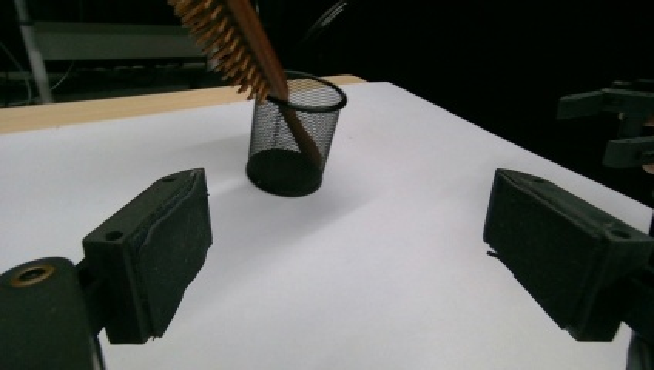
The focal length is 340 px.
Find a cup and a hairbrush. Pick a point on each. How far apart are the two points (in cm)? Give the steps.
Cup: pixel (293, 124), depth: about 28.8 cm
Hairbrush: pixel (221, 20), depth: about 21.3 cm
Gap across the image: about 6.6 cm
Depth gap = 28.8 - 21.3 = 7.5 cm
Straight-line distance = sqrt(gap across the image^2 + depth gap^2) = sqrt(6.6^2 + 7.5^2) = 10.0 cm
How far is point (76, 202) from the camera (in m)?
0.270
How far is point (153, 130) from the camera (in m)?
0.383
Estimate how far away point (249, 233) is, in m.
0.285
